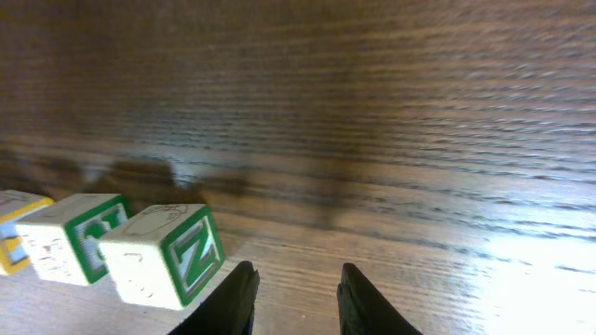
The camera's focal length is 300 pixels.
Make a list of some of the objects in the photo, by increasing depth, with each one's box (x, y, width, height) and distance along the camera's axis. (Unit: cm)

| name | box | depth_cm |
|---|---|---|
| green white letter block | [100, 205, 124, 105] | 10.2 |
| green white letter block | [16, 194, 113, 92] | 11.7 |

